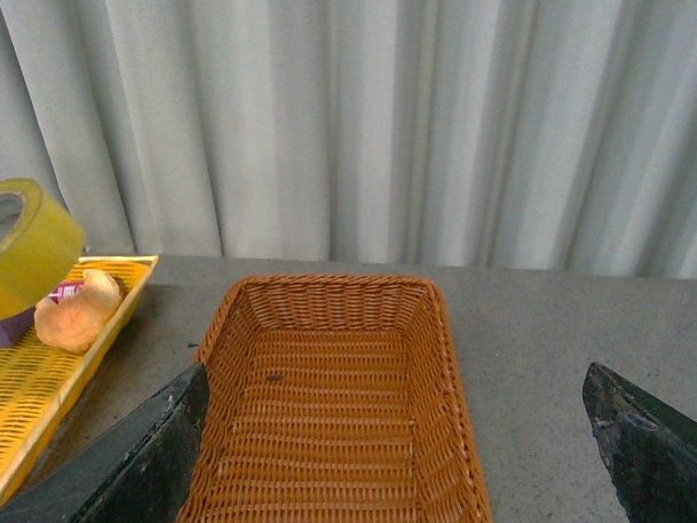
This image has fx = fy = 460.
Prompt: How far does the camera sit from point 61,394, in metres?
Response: roughly 0.404 metres

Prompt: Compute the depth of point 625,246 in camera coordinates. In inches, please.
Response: roughly 26.4 inches

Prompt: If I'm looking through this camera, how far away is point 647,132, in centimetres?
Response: roughly 59.8 centimetres

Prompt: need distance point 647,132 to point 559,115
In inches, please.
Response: roughly 4.7 inches

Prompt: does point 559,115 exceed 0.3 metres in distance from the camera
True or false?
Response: true

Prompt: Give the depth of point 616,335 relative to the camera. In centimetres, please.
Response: roughly 55.6 centimetres

